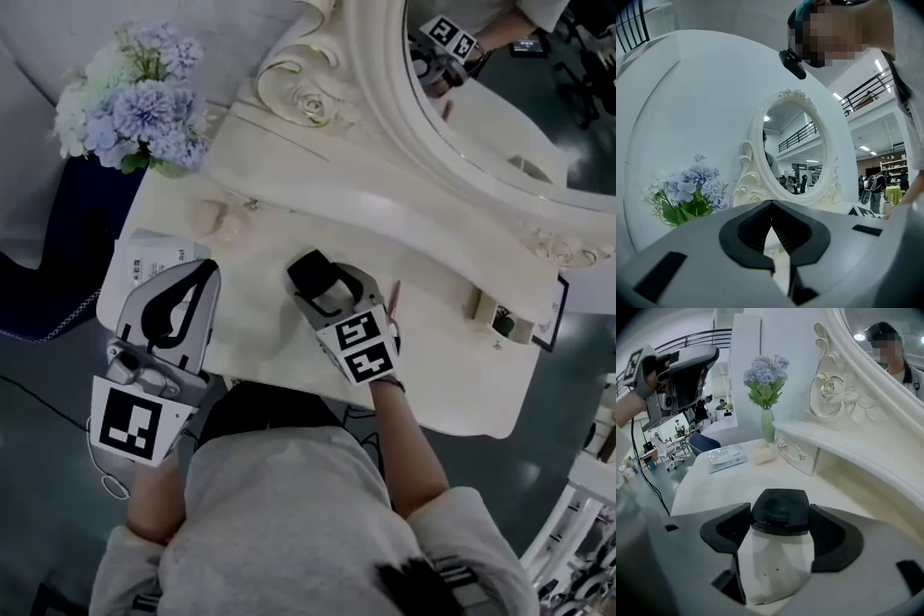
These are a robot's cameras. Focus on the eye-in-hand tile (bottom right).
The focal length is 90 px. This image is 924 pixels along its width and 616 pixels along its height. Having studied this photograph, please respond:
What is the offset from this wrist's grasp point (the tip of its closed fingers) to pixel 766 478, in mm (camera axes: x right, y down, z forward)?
(-16, -13, 92)

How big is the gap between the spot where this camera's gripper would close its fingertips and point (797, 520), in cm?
3.3

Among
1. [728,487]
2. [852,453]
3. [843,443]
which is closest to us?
[852,453]

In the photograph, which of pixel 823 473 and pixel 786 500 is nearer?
pixel 786 500

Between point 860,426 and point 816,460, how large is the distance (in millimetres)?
133

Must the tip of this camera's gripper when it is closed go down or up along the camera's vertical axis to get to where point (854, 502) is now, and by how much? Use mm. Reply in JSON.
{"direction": "down", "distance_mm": 27}

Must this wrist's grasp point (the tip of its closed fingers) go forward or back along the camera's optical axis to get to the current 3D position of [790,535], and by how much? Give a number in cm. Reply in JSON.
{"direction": "back", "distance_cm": 2.1}

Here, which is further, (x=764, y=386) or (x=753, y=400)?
(x=753, y=400)

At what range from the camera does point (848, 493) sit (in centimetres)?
13.6

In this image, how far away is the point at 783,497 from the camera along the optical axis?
108mm

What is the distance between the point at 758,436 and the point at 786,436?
2.308 ft

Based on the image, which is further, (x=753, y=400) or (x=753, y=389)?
(x=753, y=400)

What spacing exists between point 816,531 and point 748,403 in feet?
2.890

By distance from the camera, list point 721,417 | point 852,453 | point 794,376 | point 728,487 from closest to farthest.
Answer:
point 852,453, point 728,487, point 794,376, point 721,417

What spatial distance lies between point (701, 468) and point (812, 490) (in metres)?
0.305

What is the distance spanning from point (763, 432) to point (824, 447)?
0.893ft

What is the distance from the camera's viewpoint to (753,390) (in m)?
0.247

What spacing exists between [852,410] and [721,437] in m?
0.851

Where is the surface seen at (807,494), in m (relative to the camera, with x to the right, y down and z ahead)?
(0.069, 0.061, 0.155)

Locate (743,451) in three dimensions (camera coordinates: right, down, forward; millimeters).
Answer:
(-94, -38, 314)

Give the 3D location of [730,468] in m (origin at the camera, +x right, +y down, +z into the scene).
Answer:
(-0.105, 0.019, 0.237)

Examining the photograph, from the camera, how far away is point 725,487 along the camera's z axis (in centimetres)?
18.7

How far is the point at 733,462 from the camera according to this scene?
253mm

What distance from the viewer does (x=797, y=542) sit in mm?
94

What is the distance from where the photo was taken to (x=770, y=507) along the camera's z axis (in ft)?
0.334

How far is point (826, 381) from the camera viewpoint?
0.518ft

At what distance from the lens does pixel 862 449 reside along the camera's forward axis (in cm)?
9.0
